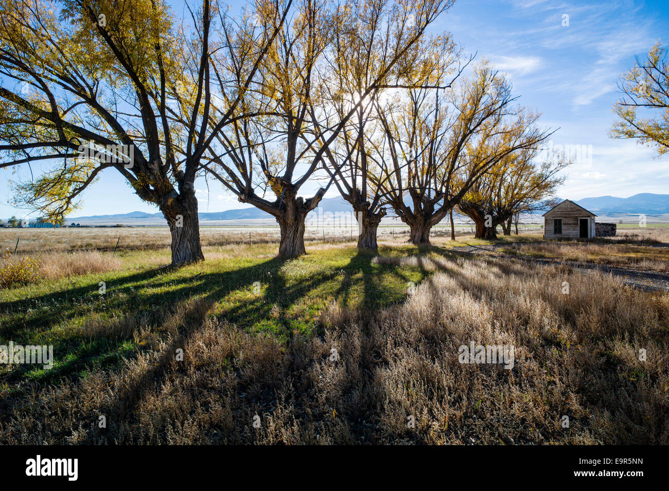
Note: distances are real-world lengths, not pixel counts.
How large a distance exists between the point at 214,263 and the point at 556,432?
12360 mm

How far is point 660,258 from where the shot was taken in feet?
45.5

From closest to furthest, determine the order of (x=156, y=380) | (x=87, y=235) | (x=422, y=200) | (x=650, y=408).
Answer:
(x=650, y=408) < (x=156, y=380) < (x=422, y=200) < (x=87, y=235)

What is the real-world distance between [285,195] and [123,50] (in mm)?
8011

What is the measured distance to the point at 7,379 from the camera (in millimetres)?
3592

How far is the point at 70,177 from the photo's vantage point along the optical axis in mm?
10602

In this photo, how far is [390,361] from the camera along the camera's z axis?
3.60m

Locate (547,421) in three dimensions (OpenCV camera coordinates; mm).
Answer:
(2112, 1746, 2615)

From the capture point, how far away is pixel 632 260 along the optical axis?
13.0 metres

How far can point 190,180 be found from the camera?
37.8ft

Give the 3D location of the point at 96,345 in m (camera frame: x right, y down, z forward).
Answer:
(-3.99, 1.68, 4.42)

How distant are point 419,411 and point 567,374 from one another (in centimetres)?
216

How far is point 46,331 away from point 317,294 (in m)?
5.43

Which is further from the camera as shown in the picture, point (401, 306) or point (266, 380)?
point (401, 306)

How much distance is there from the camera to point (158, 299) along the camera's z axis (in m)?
6.82

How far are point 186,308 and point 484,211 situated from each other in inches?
1410

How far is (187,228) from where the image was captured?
11.8 meters

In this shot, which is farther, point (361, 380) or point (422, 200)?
point (422, 200)

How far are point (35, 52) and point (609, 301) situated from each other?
1730cm

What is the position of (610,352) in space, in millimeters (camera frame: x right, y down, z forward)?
(3849, 1496, 3682)

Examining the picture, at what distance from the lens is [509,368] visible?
352 cm

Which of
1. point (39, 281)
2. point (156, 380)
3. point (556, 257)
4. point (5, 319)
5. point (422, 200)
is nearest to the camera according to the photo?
point (156, 380)
